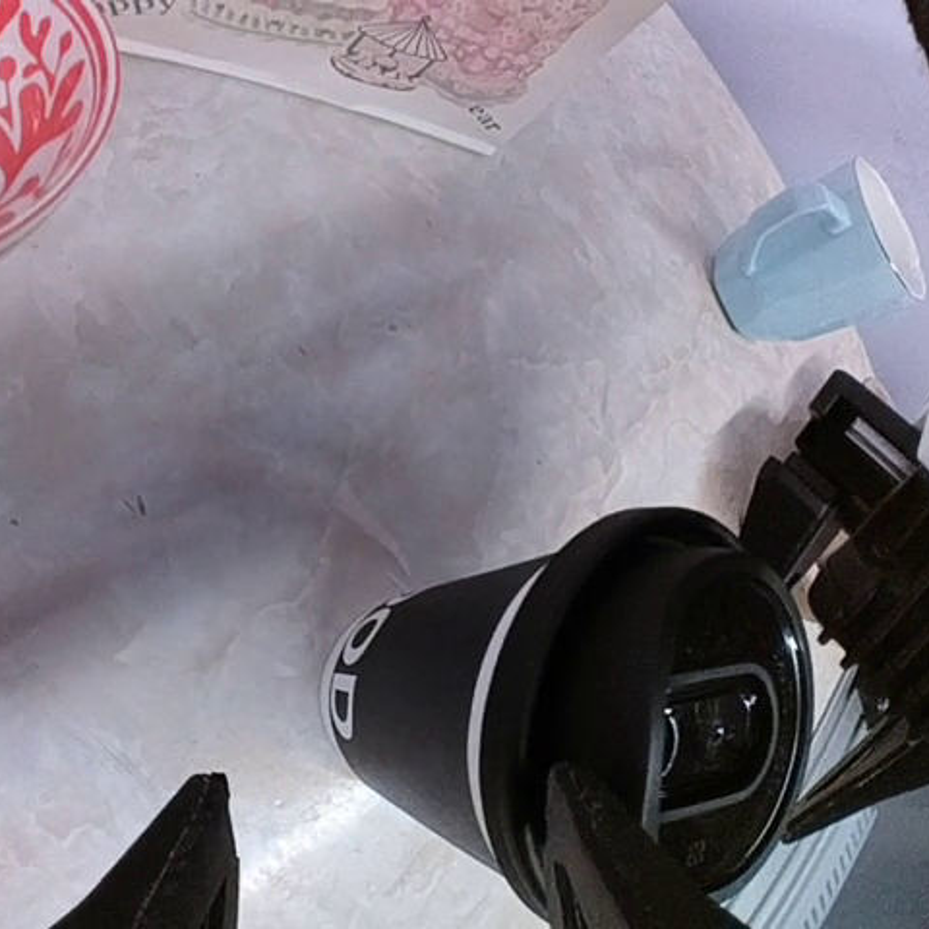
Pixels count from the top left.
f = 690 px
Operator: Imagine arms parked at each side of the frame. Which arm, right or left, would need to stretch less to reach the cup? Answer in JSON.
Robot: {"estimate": "right"}
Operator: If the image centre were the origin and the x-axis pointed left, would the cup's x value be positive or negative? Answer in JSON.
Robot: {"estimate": "negative"}
